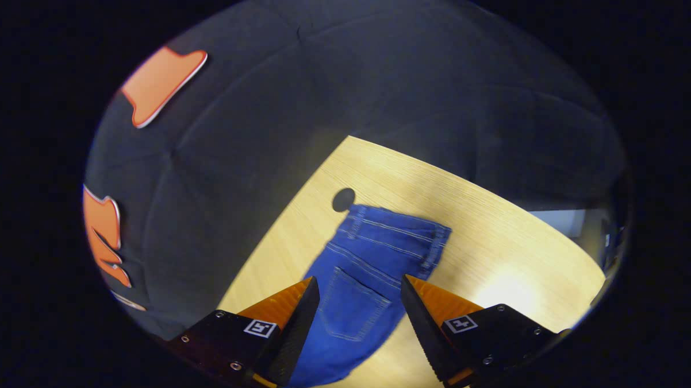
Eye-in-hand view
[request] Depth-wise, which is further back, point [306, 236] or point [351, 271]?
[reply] Point [306, 236]
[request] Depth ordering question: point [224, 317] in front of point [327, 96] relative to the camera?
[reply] Yes
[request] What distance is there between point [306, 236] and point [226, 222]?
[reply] 213 millimetres
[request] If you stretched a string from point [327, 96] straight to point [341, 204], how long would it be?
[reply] 264 millimetres
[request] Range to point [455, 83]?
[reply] 331 millimetres
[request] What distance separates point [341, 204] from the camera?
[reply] 318 millimetres
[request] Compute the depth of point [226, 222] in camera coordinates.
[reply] 364 millimetres
